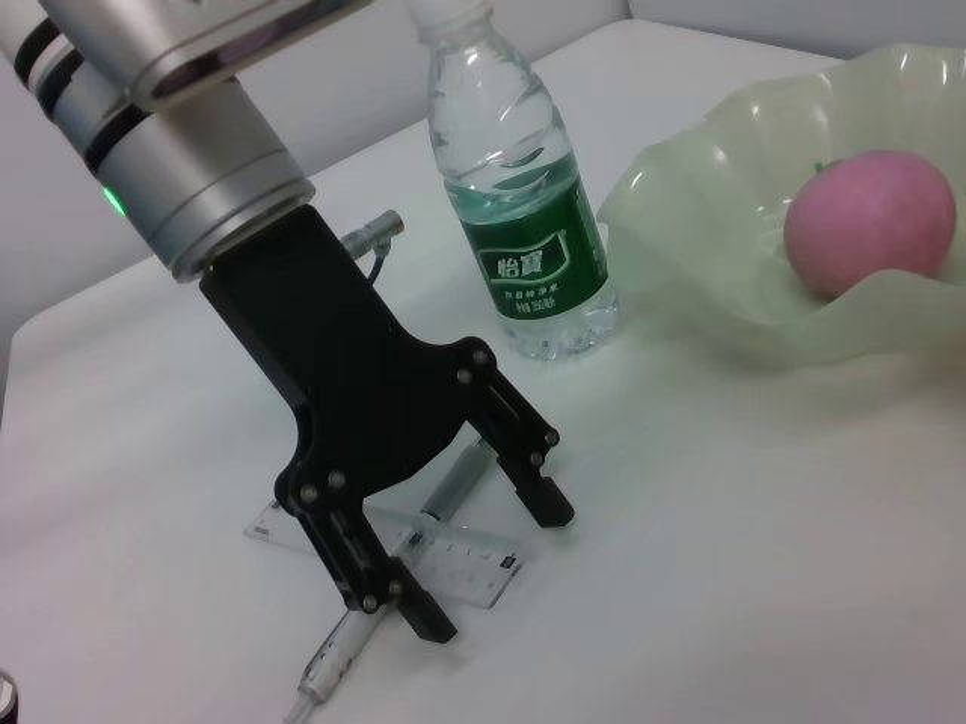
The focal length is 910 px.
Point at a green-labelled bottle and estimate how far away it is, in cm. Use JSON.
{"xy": [521, 227], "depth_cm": 39.7}
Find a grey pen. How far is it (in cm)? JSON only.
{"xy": [450, 495], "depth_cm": 38.1}
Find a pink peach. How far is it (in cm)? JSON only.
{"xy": [868, 219], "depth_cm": 36.3}
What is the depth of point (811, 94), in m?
0.465
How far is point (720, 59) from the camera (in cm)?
68.0
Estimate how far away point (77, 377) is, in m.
0.624
